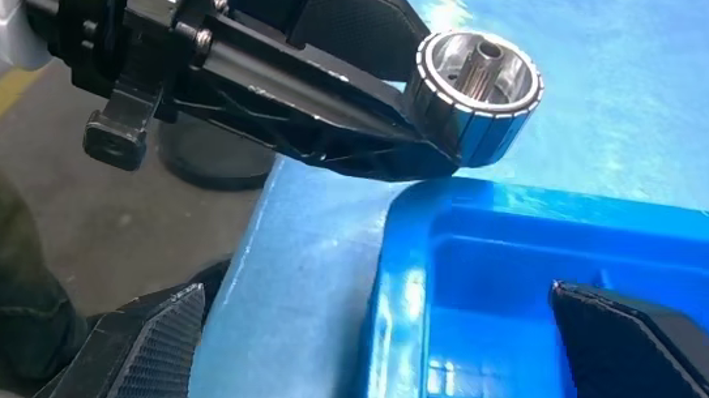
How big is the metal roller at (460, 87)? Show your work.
Actual size ≈ 3.1 cm
Edge pixels: (415, 56), (520, 127)
Size in pixels = √((520 - 415)² + (127 - 56)²) = 127 px
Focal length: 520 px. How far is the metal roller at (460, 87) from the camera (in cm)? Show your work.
Depth = focal length × actual size / size in pixels = 520 × 3.1 / 127 = 12.7 cm
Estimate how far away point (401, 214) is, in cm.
14.1
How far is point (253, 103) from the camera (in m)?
0.12
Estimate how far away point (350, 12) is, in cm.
15.7
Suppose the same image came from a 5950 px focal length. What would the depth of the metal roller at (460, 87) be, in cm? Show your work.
Depth = focal length × actual size / size in pixels = 5950 × 3.1 / 127 = 145.2 cm
